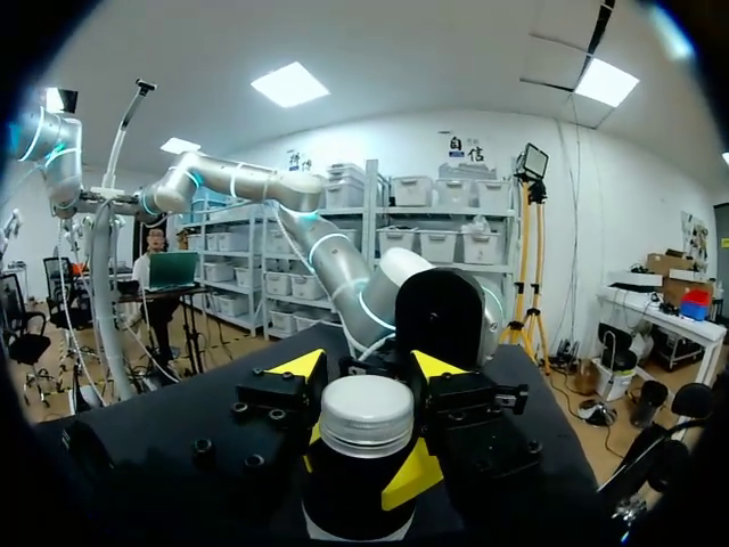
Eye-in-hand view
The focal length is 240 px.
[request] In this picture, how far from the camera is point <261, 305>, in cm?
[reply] 239.3cm
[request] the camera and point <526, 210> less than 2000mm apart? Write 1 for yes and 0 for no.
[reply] 1
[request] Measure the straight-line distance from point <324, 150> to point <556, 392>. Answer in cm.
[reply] 337.5cm
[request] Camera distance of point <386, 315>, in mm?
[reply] 334mm
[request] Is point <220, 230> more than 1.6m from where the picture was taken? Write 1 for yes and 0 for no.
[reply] 1
